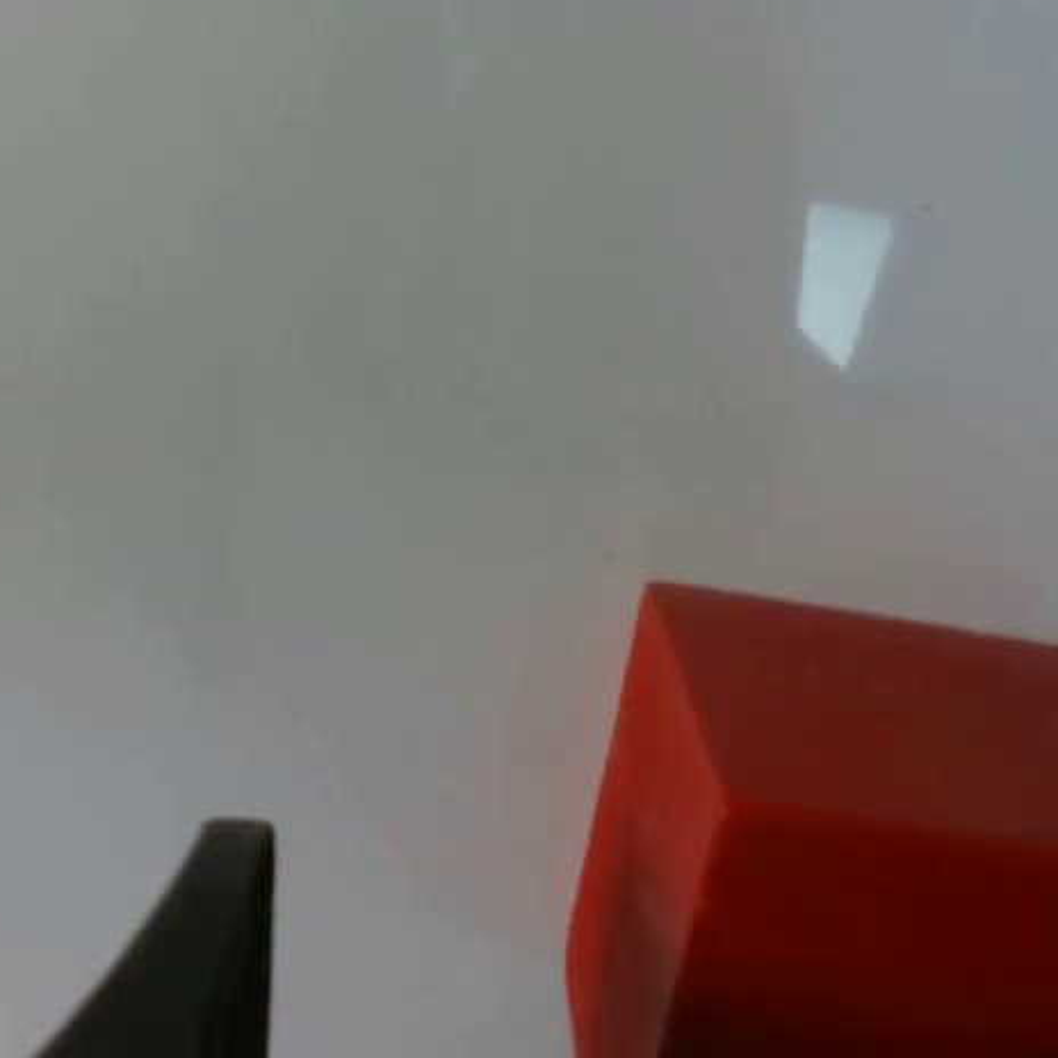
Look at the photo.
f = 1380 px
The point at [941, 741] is 3.8 cm above the work surface.
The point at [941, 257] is 0.0 cm above the work surface.
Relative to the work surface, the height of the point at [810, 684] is 2.8 cm.
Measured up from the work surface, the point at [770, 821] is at 5.7 cm.
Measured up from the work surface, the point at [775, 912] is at 5.7 cm.
